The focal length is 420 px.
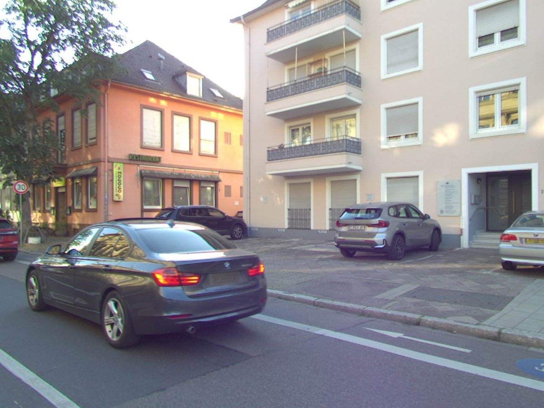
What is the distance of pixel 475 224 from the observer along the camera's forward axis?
1437cm

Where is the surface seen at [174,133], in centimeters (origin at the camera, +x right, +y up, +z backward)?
(-602, 423, -2619)

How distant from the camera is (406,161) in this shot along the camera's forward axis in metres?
15.4

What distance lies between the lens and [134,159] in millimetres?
24138

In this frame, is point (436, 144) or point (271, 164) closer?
point (436, 144)

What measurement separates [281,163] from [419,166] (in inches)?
236

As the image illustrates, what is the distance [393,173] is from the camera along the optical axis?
51.9ft

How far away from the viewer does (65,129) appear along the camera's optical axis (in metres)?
26.1

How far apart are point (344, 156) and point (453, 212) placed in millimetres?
4505

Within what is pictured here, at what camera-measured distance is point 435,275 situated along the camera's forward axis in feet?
29.0

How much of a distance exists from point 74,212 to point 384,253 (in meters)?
19.9

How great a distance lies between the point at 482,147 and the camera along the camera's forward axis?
13.5 meters

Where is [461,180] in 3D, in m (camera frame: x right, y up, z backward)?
(6.55, 0.78, -14.00)

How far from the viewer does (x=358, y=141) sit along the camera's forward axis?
16800 millimetres

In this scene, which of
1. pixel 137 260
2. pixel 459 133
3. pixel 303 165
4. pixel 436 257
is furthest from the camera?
pixel 303 165

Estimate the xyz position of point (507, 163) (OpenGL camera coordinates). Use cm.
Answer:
(758, 128, -1301)

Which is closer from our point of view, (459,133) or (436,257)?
(436,257)

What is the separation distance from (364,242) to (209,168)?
60.5ft

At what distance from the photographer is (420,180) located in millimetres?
15045

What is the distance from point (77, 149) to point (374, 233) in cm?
1995

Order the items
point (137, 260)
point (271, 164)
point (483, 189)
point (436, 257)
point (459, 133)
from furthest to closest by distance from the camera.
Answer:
1. point (271, 164)
2. point (483, 189)
3. point (459, 133)
4. point (436, 257)
5. point (137, 260)

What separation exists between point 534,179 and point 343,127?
24.5 ft

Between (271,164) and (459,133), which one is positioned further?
(271,164)
